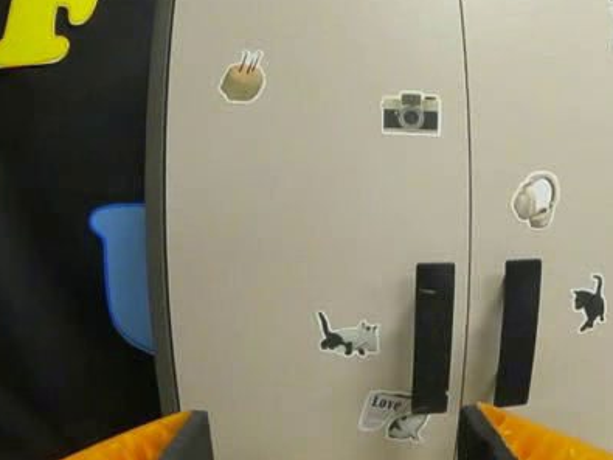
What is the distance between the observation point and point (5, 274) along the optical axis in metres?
0.809

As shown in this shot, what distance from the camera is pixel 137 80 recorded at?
800 millimetres

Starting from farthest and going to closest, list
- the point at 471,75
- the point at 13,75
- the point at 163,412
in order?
the point at 13,75
the point at 163,412
the point at 471,75

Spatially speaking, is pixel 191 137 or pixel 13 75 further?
pixel 13 75

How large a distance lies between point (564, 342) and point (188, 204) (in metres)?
0.362

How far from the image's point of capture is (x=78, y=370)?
84.3 cm

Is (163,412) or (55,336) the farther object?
(55,336)

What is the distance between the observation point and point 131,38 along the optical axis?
2.604 ft

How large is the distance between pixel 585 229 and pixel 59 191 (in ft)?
2.652

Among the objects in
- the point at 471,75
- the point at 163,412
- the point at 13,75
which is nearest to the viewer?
the point at 471,75

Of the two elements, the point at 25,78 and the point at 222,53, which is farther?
the point at 25,78

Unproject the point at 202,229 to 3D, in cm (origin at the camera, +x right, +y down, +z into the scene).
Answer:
(-8.7, 0.0, 41.0)

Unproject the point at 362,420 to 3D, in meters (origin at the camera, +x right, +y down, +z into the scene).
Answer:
(0.049, 0.201, 0.428)

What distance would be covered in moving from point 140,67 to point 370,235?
0.618 meters

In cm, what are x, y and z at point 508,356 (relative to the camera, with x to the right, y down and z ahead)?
(16.2, 12.0, 36.9)

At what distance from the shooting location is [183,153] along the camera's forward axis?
0.403m

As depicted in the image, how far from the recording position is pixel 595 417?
40.9 centimetres

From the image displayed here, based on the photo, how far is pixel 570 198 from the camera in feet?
1.275

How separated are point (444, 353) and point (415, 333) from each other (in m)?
0.033

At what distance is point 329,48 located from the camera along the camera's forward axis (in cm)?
39.2

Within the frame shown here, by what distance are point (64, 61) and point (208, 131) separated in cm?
58.8

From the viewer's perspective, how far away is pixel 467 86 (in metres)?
0.388

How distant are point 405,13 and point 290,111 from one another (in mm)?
142
